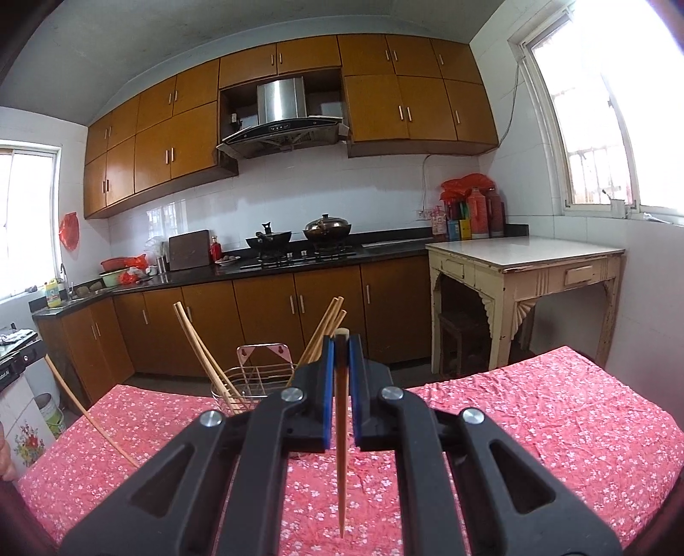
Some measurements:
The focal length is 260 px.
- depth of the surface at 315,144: 1.8 m
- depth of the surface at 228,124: 1.6 m
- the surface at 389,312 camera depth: 1.5 m
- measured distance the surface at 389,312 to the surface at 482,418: 1.5 m
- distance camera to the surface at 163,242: 1.9 m
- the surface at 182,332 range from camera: 1.5 m
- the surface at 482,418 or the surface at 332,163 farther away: the surface at 332,163
